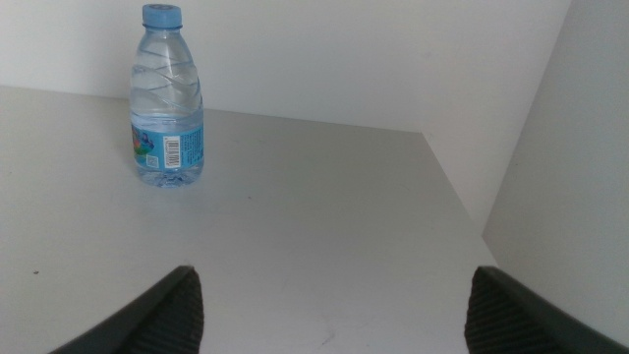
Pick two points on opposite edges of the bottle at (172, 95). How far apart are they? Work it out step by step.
Physical size ≈ 6.3 cm
Endpoints: (130, 95), (200, 95)
Size in the image = 200 - 130 = 70 px
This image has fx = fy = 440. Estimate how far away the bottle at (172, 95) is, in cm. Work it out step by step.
Distance from the camera = focal length × physical size / size in the image = 440 × 6.3 / 70 = 39.6 cm
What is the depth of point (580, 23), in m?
0.557
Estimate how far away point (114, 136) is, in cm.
53.7
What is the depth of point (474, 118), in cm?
66.5
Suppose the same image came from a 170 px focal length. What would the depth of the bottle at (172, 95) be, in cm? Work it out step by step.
Distance from the camera = focal length × physical size / size in the image = 170 × 6.3 / 70 = 15.3 cm
